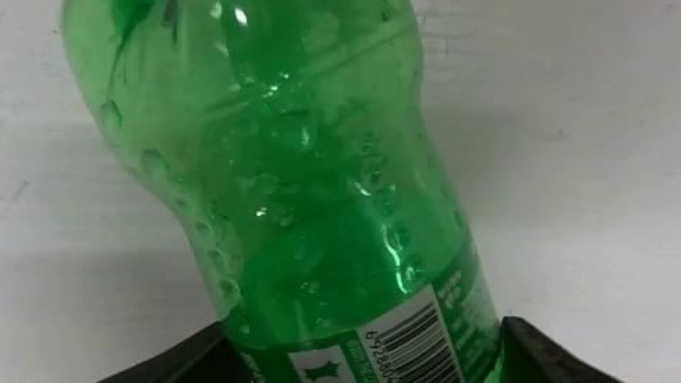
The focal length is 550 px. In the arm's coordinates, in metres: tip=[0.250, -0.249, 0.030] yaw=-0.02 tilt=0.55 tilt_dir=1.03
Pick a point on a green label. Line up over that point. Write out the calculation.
Green label: at (382, 382)
Where the gripper would land: (375, 327)
Offset right in the image ≈ -0.008 m
Offset up in the image ≈ 0.009 m (measured parallel to the ground, though from here the point appears below the landing spot)
Image right, in the arm's axes = (cos(yaw), sin(yaw)) = (cos(-0.02), sin(-0.02)) = (1.000, -0.020)
Image up, in the arm's axes = (-sin(yaw), cos(yaw)) = (0.020, 1.000)
Move = offset right × image right + offset up × image up = -0.008 × (1.000, -0.020) + 0.009 × (0.020, 1.000) = (-0.008, 0.009) m
Target = tip + move = (0.250, -0.249) + (-0.008, 0.009) = (0.242, -0.240) m
Length of the move = √((-0.008)² + 0.009²) = 0.012 m
Already lined up (within 0.02 m)? 0.012 < 0.02, so yes
